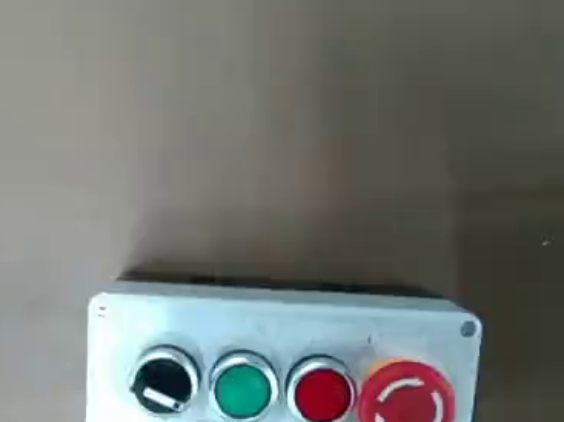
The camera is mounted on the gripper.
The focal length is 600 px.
distance from the surface at (404, 298) to the surface at (252, 407) is roughly nine centimetres
The camera is separated from the surface at (117, 114) by thirty-one centimetres.
The surface at (495, 180) is more remote from the camera than the surface at (154, 327) by eight centimetres.
Measured from the camera, the surface at (404, 298) is twenty-eight centimetres away.
